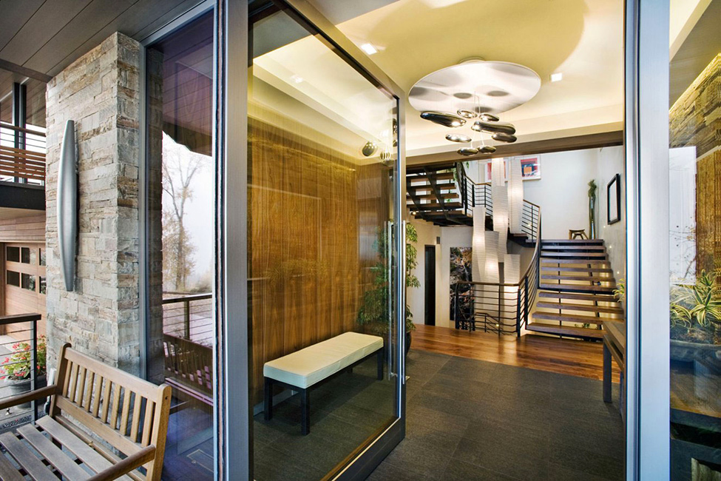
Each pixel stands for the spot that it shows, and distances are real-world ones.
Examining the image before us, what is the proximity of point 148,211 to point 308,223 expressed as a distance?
88 cm

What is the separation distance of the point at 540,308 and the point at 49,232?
8.61 m

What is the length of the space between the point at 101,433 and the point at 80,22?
199cm

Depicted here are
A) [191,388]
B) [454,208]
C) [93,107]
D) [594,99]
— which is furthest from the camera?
[454,208]

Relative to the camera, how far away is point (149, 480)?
4.30 feet

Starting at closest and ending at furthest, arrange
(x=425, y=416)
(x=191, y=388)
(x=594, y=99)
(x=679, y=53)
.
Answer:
(x=679, y=53), (x=191, y=388), (x=425, y=416), (x=594, y=99)

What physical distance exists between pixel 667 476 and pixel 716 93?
3.65 feet

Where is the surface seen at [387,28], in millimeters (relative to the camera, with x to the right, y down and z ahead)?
(189, -1501, 2467)

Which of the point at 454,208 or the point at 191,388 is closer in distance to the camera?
the point at 191,388

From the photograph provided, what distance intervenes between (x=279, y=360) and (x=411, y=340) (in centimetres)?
364

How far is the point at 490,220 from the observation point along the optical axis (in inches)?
318

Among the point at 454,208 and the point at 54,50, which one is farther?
the point at 454,208

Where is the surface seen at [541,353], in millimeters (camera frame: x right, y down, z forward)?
(2394, 1490, 4602)

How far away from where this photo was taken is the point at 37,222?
357 cm

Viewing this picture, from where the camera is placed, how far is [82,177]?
2.04 m

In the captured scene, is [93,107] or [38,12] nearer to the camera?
[38,12]

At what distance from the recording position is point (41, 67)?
2180 millimetres

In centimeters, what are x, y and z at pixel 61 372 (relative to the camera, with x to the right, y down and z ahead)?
(-163, 72, 190)

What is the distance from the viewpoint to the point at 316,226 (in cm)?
188

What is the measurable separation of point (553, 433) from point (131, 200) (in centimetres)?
323

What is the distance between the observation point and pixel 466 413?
290 cm

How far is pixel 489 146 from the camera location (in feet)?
12.9

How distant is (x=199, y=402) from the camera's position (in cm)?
157
